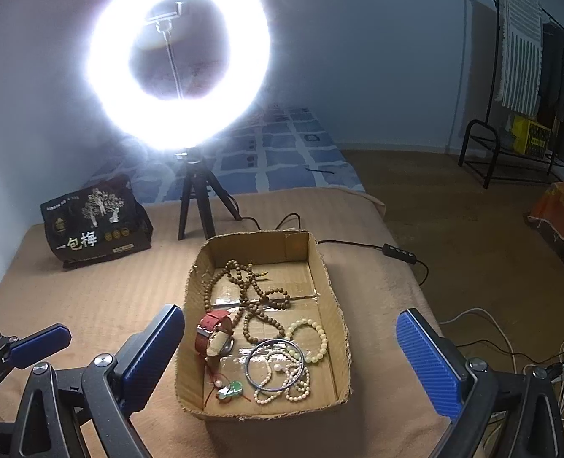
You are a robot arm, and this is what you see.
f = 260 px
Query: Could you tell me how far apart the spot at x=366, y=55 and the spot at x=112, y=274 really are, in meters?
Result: 1.733m
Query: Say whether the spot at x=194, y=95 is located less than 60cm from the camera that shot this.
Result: Yes
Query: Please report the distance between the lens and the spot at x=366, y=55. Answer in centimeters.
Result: 132.3cm
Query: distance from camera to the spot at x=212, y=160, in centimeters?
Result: 83.4cm
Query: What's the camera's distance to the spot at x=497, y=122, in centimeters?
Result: 142.7cm
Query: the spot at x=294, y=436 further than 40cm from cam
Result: No
